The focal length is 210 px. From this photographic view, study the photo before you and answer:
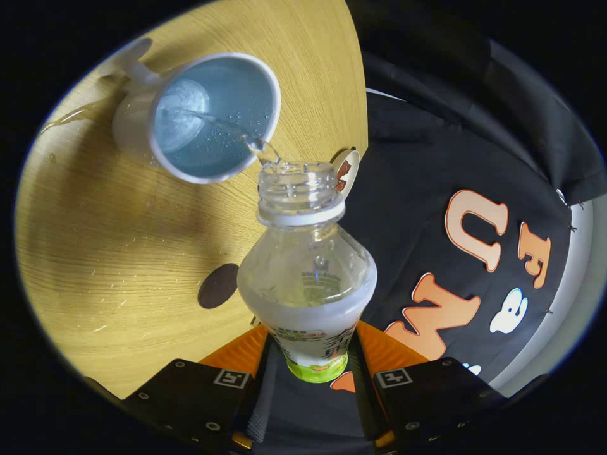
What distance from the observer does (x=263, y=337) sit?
4.45 inches

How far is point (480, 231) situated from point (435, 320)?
424 millimetres

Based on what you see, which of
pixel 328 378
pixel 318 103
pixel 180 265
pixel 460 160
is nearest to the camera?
pixel 328 378

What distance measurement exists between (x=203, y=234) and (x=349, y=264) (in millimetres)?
270

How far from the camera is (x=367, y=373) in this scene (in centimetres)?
7.0

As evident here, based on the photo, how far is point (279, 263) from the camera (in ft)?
0.263

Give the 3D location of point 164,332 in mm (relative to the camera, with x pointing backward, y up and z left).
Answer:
(-257, -205, 249)

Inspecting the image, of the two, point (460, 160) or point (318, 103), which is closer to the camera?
point (318, 103)

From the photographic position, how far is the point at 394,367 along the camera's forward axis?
0.070m

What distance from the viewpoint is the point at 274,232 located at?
0.270ft

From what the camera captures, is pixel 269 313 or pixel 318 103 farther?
pixel 318 103

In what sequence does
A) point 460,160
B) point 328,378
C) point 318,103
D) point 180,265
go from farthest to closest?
1. point 460,160
2. point 318,103
3. point 180,265
4. point 328,378

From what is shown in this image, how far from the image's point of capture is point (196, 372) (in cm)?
6.1

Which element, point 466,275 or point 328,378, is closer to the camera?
point 328,378

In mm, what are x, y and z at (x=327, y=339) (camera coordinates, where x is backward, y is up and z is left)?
(-85, -61, -11)

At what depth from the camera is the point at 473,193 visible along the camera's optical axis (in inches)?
24.84

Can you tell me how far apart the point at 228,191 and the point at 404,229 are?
60.4cm

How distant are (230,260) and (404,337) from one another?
622 millimetres

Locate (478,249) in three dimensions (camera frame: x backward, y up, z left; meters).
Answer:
(-0.567, -0.088, -0.650)

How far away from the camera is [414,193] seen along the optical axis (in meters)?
0.700

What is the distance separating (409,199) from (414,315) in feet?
1.574

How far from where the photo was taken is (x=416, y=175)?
2.357ft

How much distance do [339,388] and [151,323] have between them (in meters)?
0.726
